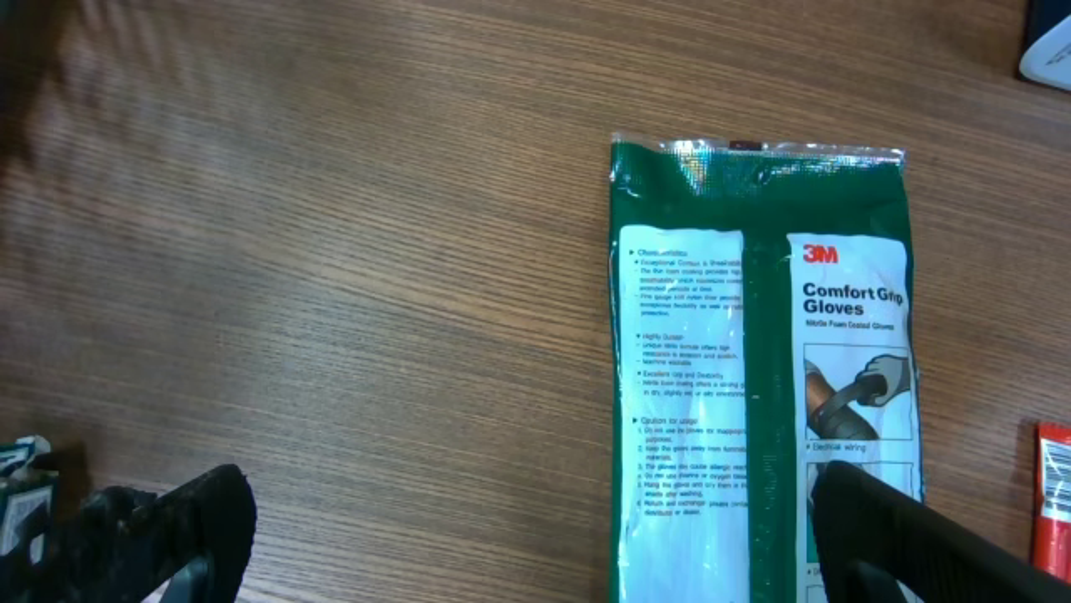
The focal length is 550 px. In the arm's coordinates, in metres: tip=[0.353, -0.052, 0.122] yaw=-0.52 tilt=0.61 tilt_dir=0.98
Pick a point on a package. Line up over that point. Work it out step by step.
Package: pixel (767, 384)
Spot straight below the gripper: (518, 430)
Offset right in the picture ≈ 0.100 m
Offset up in the picture ≈ 0.020 m
Picture right, in the arm's axes = (cos(yaw), sin(yaw)) = (cos(-0.52), sin(-0.52)) = (0.868, -0.497)
Picture up, in the arm's axes = (-sin(yaw), cos(yaw)) = (0.497, 0.868)
Move = offset right × picture right + offset up × picture up = 0.100 × (0.868, -0.497) + 0.020 × (0.497, 0.868) = (0.097, -0.032) m
Goal = tip + move = (0.353, -0.052) + (0.097, -0.032) = (0.450, -0.084) m
Length of the move = √(0.097² + (-0.032)²) = 0.102 m
Lined up to begin with (within 0.02 m)? 0.102 ≥ 0.02, so no
